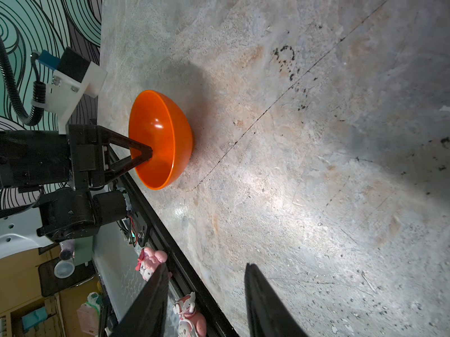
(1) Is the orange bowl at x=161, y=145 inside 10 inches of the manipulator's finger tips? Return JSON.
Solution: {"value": true}
